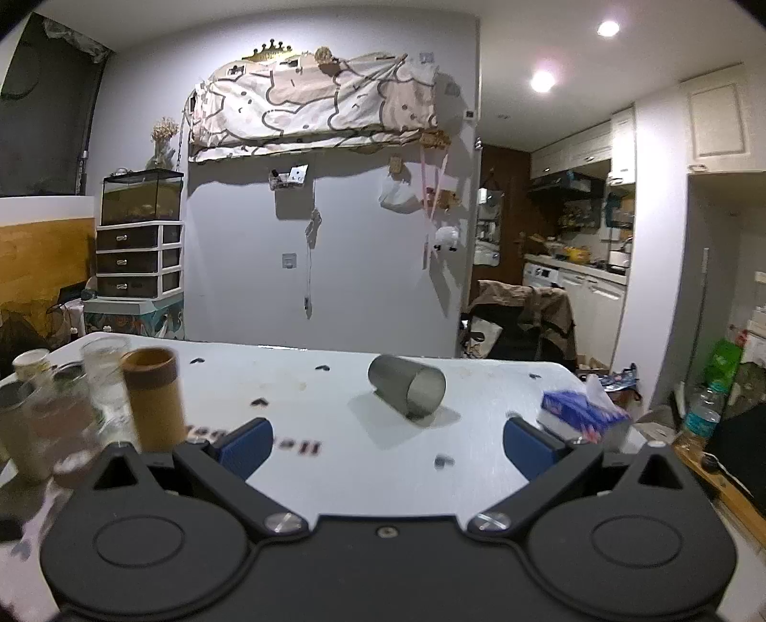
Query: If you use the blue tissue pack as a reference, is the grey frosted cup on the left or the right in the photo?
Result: Left.
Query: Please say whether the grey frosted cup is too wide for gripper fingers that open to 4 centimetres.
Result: Yes.
